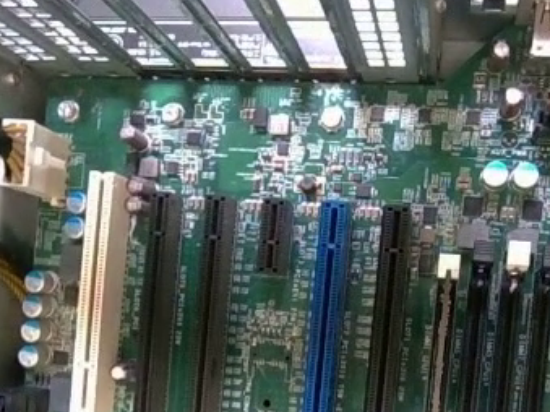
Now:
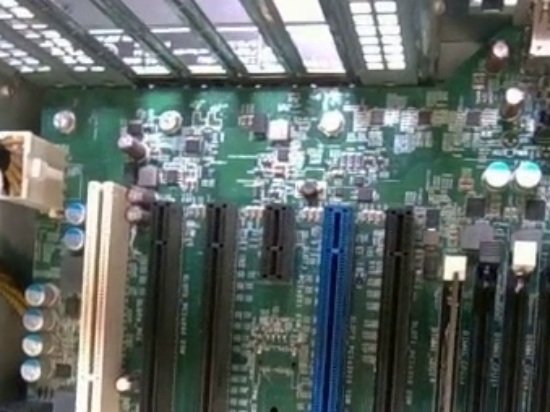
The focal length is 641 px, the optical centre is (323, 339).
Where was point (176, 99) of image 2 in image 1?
[178, 91]
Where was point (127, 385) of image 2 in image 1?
[122, 373]
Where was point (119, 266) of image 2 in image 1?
[118, 256]
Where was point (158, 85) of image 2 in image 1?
[161, 76]
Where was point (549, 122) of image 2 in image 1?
[547, 123]
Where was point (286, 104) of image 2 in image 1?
[287, 99]
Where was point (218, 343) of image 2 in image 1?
[213, 334]
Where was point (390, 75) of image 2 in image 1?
[391, 72]
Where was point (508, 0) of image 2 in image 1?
[510, 0]
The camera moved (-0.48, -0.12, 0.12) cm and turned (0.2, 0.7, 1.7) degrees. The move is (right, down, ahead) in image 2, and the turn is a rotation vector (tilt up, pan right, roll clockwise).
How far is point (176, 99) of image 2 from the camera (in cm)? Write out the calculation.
Match in image 1: (178, 91)
Lens distortion: small
Without the rotation = (178, 91) rotated by (-0.2, -0.7, -1.7) degrees = (163, 97)
Disparity in x = 163 - 176 = -13 px
Pixels from centre = 163 - 323 = -160 px
Depth = (focal length * move right - pixels from centre * move ahead) / disparity = (641 * (-0.48) - (-160) * 0.12) / (-13) = (-307.68 - (-19.2)) / (-13) = -288.48 / (-13) = 22.2 cm
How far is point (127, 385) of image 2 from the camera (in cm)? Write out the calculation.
Match in image 1: (122, 373)
Lens distortion: small
Without the rotation = (122, 373) rotated by (-0.2, -0.7, -1.7) degrees = (114, 381)
Disparity in x = 114 - 127 = -13 px
Pixels from centre = 114 - 323 = -209 px
Depth = (focal length * move right - pixels from centre * move ahead) / disparity = (641 * (-0.48) - (-209) * 0.12) / (-13) = (-307.68 - (-25.08)) / (-13) = -282.6 / (-13) = 21.7 cm
